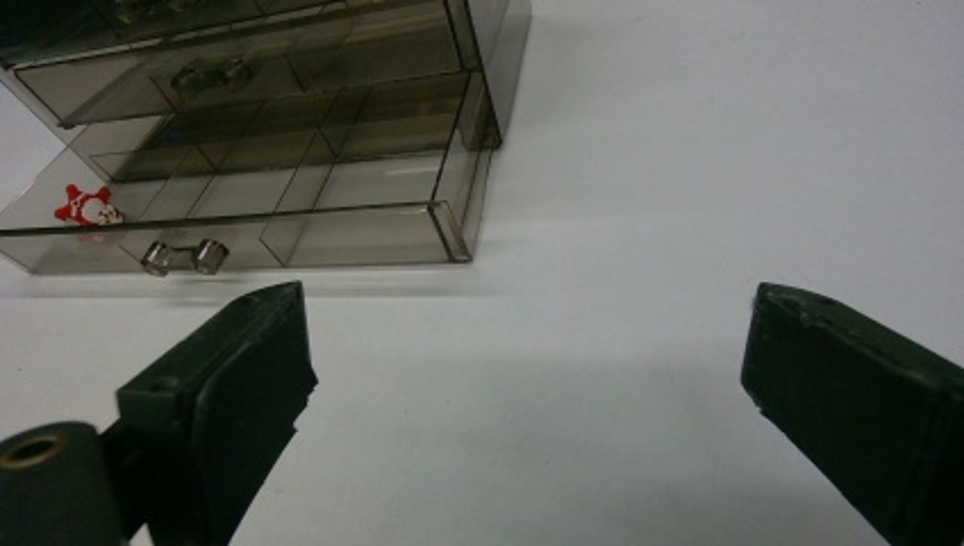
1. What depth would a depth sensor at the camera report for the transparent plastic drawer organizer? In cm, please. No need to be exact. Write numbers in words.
Twenty-four centimetres
